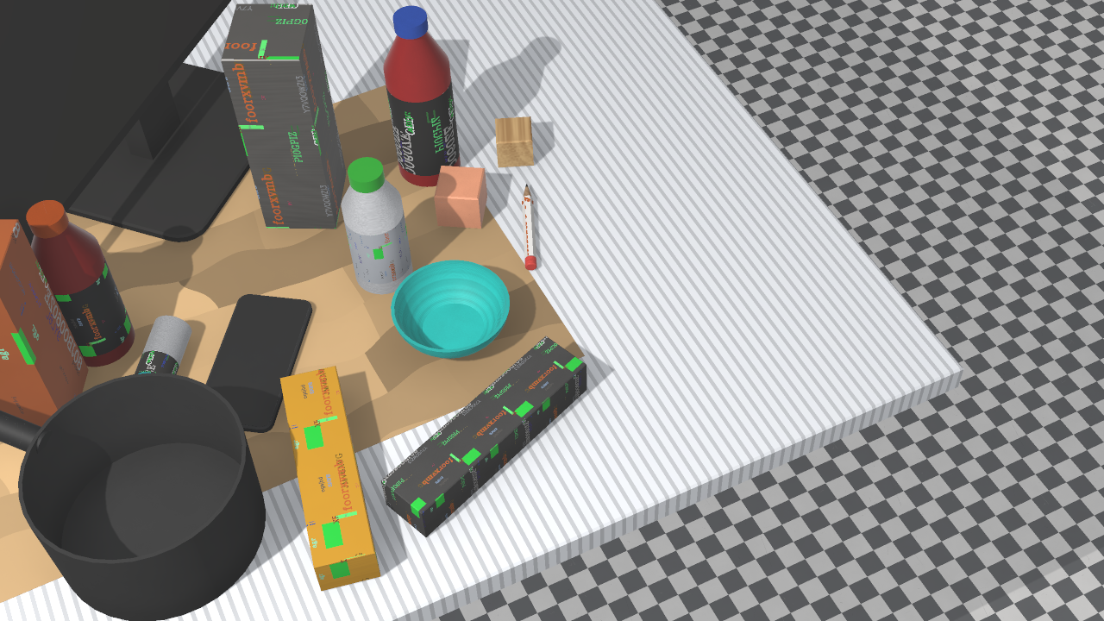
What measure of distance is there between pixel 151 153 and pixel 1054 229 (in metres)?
1.700

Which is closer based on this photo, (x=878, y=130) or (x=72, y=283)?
(x=72, y=283)

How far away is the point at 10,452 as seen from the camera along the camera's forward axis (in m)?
1.210

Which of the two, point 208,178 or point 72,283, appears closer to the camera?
point 72,283

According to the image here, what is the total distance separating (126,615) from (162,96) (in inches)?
21.00

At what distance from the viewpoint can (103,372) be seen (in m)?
1.261

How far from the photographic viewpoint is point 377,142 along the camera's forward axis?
1.431 m

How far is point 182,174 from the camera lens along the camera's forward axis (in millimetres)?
1397

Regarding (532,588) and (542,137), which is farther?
(532,588)

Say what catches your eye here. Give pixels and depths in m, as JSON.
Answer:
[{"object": "phone", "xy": [259, 356], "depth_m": 1.256}, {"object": "pot", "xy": [141, 494], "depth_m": 1.175}]

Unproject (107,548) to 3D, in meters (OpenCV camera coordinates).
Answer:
(-0.353, 0.189, 1.145)

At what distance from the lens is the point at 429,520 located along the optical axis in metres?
1.134

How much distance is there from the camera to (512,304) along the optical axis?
1.296 meters

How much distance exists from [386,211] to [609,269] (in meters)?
0.216

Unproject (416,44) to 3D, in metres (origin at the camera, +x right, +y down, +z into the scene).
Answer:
(-0.120, -0.235, 1.275)

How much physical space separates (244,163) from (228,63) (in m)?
0.213

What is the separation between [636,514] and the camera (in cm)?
116.0

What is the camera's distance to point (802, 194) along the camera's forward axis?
1370 mm
